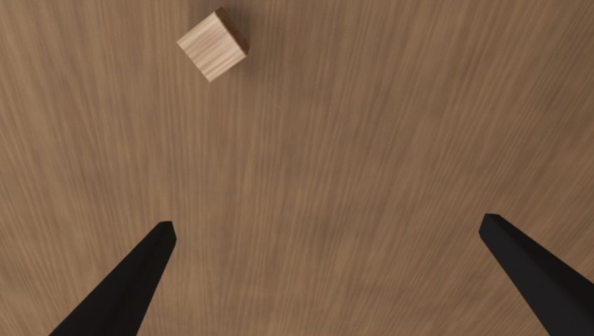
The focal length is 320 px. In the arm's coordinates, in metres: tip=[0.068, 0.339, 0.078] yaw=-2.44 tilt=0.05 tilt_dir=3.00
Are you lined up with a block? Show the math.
Block: pixel (215, 45)
Going straight down, the gripper lands at: (303, 98)
Error right in the picture ≈ -0.047 m
Error up in the picture ≈ 0.039 m
Picture right, in the arm's axes = (cos(yaw), sin(yaw)) = (cos(-2.44), sin(-2.44)) = (-0.764, -0.645)
Picture up, in the arm's axes = (-sin(yaw), cos(yaw)) = (0.645, -0.764)
Move = error right × picture right + error up × picture up = -0.047 × (-0.764, -0.645) + 0.039 × (0.645, -0.764) = (0.061, 0.001) m
Target = tip + move = (0.068, 0.339) + (0.061, 0.001) = (0.129, 0.340) m
Distance to move = √(0.061² + 0.001²) = 0.061 m
Lined up (within 0.02 m)? 0.061 ≥ 0.02, so no
